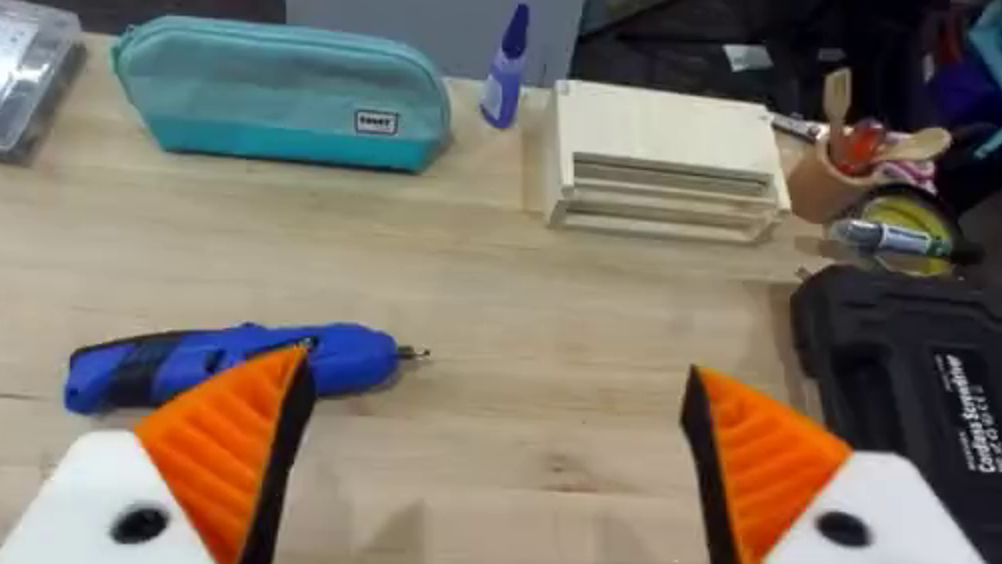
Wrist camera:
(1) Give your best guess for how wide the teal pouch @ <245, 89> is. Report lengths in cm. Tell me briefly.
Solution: The teal pouch @ <245, 89> has a width of 10.2 cm.
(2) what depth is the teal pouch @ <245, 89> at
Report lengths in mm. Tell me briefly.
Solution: Seen from the camera, the teal pouch @ <245, 89> lies at a depth of 545 mm.
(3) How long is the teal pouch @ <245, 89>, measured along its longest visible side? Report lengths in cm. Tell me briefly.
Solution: At full length, the teal pouch @ <245, 89> measures close to 24.5 cm.
